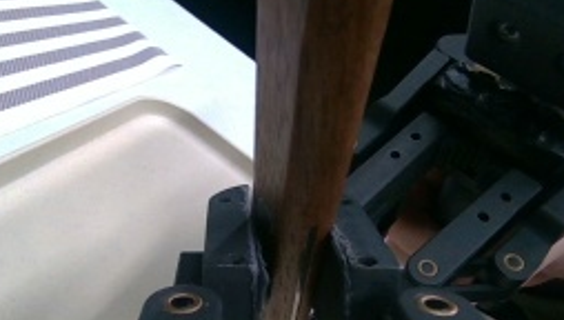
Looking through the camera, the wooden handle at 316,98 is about 0.064 m away.
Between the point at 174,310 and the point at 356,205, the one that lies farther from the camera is the point at 356,205.
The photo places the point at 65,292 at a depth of 0.181 m.
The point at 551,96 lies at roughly 0.155 m from the camera.
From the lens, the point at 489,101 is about 0.163 m away.
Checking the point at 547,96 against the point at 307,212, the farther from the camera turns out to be the point at 547,96.
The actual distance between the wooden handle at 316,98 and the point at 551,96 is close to 0.119 m.
